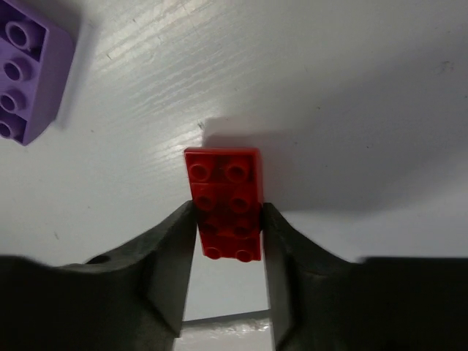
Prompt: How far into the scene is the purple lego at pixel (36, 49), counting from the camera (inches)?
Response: approx. 4.6 inches

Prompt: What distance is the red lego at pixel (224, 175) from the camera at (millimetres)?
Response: approx. 127 millimetres

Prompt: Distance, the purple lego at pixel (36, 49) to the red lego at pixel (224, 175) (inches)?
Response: approx. 3.7 inches

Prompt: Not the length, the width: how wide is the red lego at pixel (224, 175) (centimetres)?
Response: approx. 3.1 centimetres

